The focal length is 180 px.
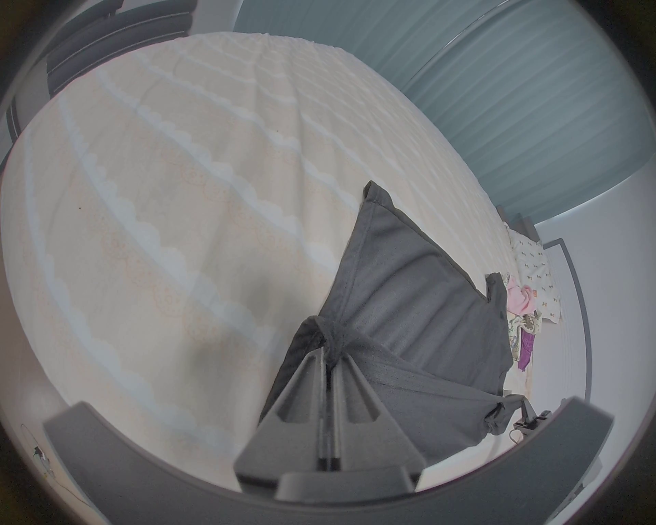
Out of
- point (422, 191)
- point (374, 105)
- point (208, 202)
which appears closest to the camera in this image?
point (208, 202)

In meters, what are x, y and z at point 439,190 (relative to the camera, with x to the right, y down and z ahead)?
(0.256, -0.165, 0.346)

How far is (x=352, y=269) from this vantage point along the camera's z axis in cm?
15.4

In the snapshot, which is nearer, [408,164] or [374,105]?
[408,164]

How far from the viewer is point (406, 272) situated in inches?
7.27

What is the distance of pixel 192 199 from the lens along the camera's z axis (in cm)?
10.7

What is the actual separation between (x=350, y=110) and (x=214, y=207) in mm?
321

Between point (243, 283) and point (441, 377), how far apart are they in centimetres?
23.5

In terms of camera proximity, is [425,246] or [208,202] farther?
[425,246]

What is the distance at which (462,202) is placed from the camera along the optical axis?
0.434 meters

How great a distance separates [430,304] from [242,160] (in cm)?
24.9

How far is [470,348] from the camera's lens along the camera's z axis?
218 mm

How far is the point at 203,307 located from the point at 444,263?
0.289 metres

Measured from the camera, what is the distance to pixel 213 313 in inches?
3.80

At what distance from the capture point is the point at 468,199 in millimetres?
494

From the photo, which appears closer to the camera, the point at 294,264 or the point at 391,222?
the point at 294,264

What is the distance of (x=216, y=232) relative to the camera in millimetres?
111

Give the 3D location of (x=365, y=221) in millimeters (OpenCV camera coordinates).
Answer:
(40, -43, 180)

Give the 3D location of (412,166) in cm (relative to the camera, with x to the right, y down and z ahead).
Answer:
(17.5, -19.5, 31.2)

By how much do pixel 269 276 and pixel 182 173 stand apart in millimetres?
109

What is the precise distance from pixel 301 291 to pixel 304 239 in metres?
0.043

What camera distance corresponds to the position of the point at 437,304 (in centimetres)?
19.7

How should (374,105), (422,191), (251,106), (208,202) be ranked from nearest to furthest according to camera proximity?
(208,202), (251,106), (422,191), (374,105)
